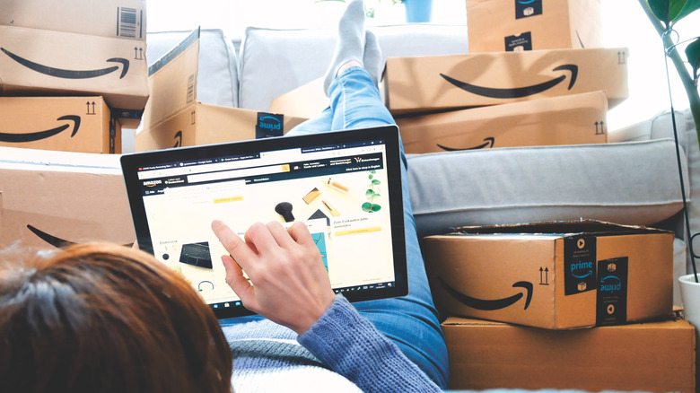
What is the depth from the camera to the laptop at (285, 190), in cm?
58.0
